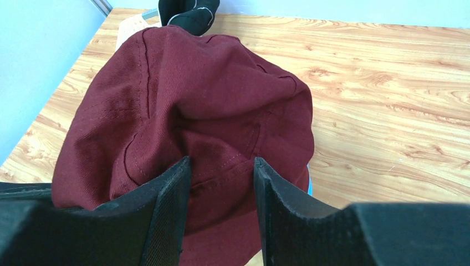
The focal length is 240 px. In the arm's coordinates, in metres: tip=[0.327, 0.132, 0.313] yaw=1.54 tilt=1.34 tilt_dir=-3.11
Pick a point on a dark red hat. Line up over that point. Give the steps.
Dark red hat: at (188, 97)
Going straight down, the gripper lands at: (223, 162)
Error right in the image ≈ -0.009 m
Error up in the image ≈ 0.026 m
Image right, in the arm's axes = (cos(yaw), sin(yaw)) = (cos(1.54), sin(1.54)) = (0.031, 1.000)
Image up, in the arm's axes = (-sin(yaw), cos(yaw)) = (-1.000, 0.031)
Move = error right · image right + error up · image up = -0.009 · (0.031, 1.000) + 0.026 · (-1.000, 0.031) = (-0.026, -0.008) m
Goal = tip + move = (0.327, 0.132) + (-0.026, -0.008) = (0.301, 0.124) m
Distance to move = √((-0.026)² + (-0.008)²) = 0.027 m
Lined up before moving (within 0.02 m)? 0.027 ≥ 0.02, so no
